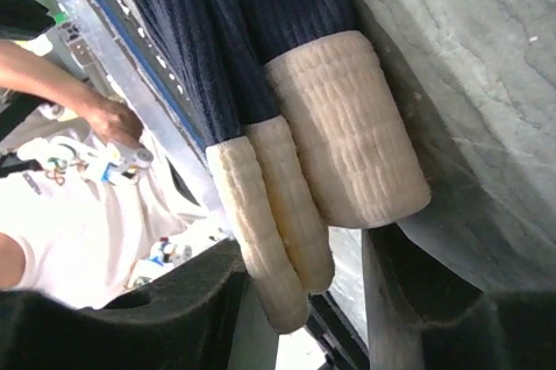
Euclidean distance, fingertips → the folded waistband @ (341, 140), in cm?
6.4 cm

